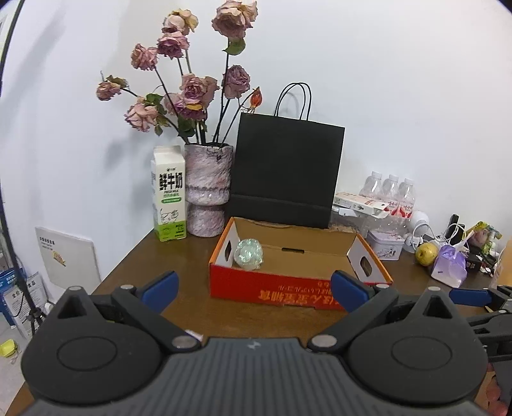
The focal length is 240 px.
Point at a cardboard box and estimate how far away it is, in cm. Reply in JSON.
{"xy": [301, 257], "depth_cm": 57.6}
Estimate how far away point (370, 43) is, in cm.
51.7
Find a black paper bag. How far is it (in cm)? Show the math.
Position in the image: (285, 168)
Edges: (233, 163), (337, 178)
Size in the image = sqrt((337 - 233)**2 + (178 - 163)**2) = 105 px
Physical size ~ 25.1 cm
Depth = focal length * physical size / size in the image = 240 * 25.1 / 105 = 57.4 cm
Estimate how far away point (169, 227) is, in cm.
57.0
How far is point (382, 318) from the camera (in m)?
0.074
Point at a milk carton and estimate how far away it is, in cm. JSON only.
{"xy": [168, 164], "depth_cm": 52.0}
